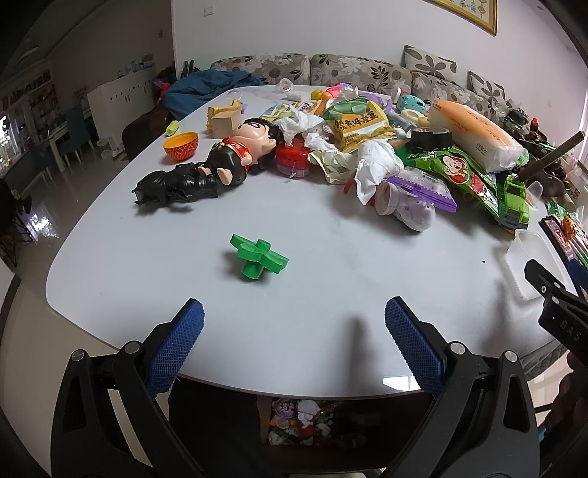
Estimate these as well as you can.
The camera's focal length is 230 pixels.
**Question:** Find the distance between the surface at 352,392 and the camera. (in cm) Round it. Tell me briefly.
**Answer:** The range from the camera to the surface at 352,392 is 10 cm.

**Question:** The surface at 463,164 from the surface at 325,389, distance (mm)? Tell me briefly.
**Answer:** Taking depth into account, the surface at 463,164 and the surface at 325,389 are 218 mm apart.

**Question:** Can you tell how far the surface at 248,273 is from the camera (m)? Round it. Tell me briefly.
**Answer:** The estimated depth of the surface at 248,273 from the camera is 0.14 m.

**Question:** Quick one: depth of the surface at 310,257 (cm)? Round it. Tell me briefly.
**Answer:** The camera sees the surface at 310,257 at a depth of 16 cm.

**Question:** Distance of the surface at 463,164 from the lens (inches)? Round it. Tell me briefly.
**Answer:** Looking through the camera, the surface at 463,164 is about 6 in away.

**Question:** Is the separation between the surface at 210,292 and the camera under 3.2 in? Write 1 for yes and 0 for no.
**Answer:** 0

